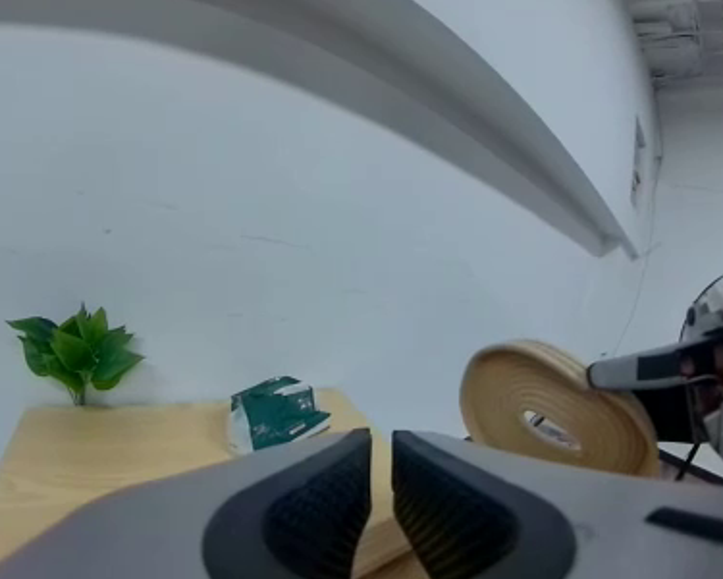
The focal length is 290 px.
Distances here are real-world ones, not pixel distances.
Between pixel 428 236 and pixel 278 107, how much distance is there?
0.445 m

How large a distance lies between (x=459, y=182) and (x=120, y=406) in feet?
2.951

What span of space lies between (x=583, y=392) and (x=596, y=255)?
182.7 cm

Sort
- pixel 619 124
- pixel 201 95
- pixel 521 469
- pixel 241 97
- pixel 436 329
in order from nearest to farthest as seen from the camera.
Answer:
pixel 521 469, pixel 201 95, pixel 241 97, pixel 436 329, pixel 619 124

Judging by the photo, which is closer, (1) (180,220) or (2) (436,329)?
(1) (180,220)

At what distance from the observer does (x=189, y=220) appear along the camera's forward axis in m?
0.434

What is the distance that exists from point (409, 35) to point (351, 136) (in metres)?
0.231

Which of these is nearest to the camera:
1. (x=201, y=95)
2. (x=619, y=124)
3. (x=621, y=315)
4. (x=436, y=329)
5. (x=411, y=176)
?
(x=201, y=95)

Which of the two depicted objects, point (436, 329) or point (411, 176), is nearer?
point (411, 176)

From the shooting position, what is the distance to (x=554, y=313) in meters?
1.264

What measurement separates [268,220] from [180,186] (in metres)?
0.159

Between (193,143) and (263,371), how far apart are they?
42.9 centimetres

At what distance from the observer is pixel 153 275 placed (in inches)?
16.60

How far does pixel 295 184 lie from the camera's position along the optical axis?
0.511 meters

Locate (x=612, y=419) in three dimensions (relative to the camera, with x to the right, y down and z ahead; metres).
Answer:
(0.230, 0.123, 0.202)

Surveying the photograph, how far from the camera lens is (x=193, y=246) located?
0.447 metres

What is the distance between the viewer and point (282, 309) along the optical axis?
1.819 ft

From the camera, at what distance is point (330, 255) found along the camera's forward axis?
1.909ft

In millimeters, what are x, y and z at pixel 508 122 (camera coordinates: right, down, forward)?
(399, -464, 680)

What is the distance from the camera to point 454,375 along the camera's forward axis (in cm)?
90.5

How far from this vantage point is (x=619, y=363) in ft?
0.600

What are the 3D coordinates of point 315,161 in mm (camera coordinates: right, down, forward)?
(-89, -240, 518)

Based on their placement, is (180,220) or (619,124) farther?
(619,124)
